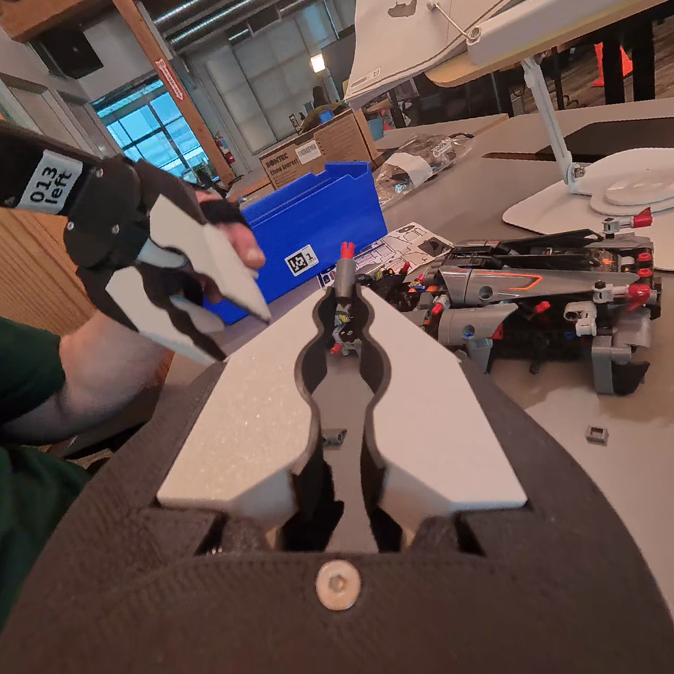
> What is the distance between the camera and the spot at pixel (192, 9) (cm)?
463.3 centimeters
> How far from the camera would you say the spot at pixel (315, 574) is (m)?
0.052 meters
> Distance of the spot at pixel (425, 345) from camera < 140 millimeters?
Yes
